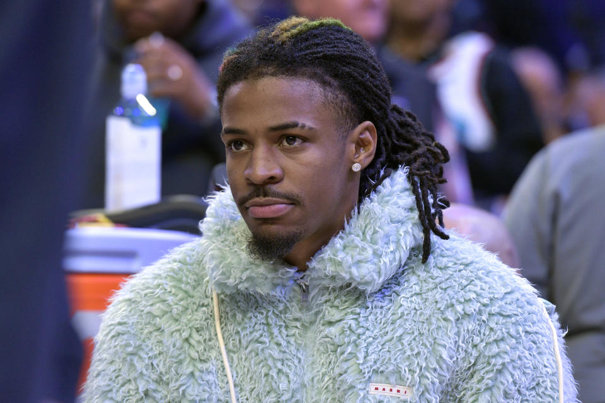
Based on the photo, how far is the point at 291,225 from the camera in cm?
350

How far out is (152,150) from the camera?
5.84 m

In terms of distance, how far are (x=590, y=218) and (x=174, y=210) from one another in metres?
1.77

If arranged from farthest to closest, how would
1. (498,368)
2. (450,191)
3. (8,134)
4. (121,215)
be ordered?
(450,191), (121,215), (498,368), (8,134)

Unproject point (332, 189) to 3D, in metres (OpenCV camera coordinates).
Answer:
(0.07, -0.03, 3.56)

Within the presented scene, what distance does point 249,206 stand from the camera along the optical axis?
139 inches

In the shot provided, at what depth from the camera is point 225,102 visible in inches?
141

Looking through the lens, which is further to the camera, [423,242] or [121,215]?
[121,215]

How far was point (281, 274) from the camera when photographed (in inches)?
142

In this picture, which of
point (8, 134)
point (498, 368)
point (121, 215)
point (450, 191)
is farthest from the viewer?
point (450, 191)

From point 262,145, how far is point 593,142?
3046mm

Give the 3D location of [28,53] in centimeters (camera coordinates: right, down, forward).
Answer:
(-32, -17, 184)

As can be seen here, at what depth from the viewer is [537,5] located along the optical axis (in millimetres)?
10805

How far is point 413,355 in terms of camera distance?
3393 millimetres

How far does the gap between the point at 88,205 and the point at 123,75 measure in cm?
52

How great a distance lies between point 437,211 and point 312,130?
44 cm

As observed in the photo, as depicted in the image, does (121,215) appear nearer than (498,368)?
No

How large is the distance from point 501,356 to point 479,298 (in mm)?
178

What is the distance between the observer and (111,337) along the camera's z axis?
361 cm

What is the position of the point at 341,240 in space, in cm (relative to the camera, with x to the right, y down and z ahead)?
(9, 9, 361)

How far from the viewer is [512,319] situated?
135 inches

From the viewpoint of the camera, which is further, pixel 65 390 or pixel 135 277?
pixel 135 277

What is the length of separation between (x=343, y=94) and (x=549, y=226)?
279 centimetres
